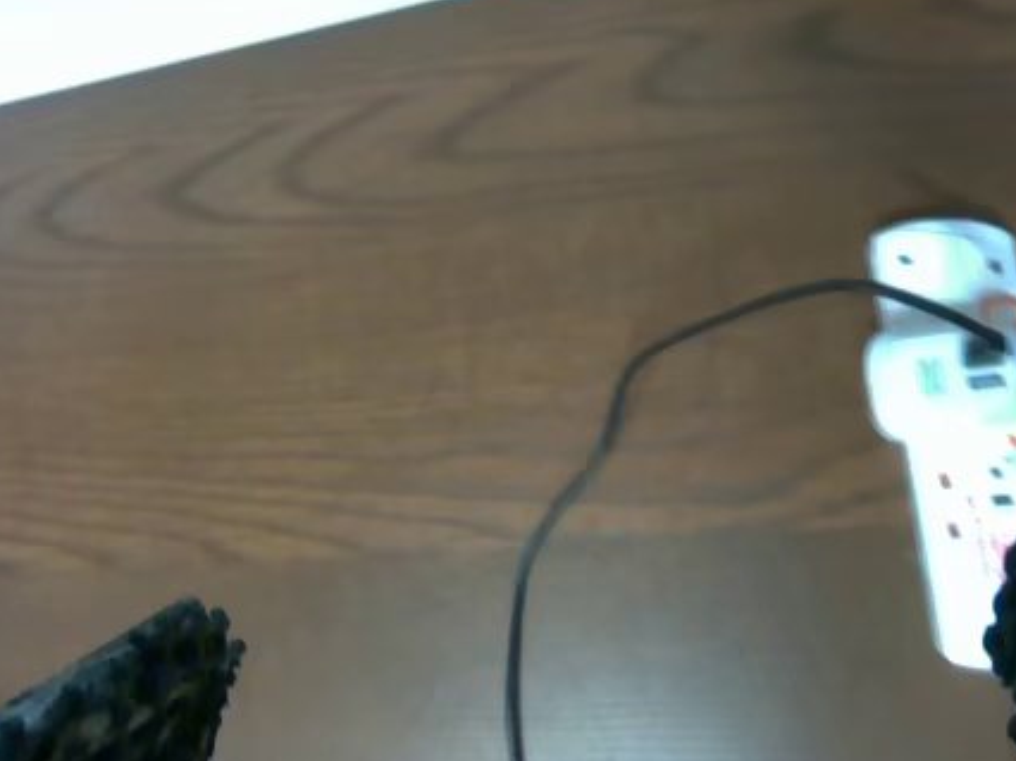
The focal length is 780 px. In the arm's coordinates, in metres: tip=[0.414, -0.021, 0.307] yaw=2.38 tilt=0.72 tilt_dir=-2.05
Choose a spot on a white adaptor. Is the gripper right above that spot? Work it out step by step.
White adaptor: at (959, 392)
Where the gripper would land: (729, 585)
Error right in the image ≈ 0.103 m
Error up in the image ≈ 0.082 m
Image right, in the arm's axes = (cos(yaw), sin(yaw)) = (cos(2.38), sin(2.38)) = (-0.724, 0.690)
Image up, in the arm's axes = (-sin(yaw), cos(yaw)) = (-0.690, -0.724)
Move = error right × image right + error up × image up = 0.103 × (-0.724, 0.690) + 0.082 × (-0.690, -0.724) = (-0.131, 0.012) m
New position = tip + move = (0.414, -0.021) + (-0.131, 0.012) = (0.283, -0.009) m
Distance to move = √((-0.131)² + 0.012²) = 0.132 m
Lined up (within 0.02 m)? 0.132 ≥ 0.02, so no
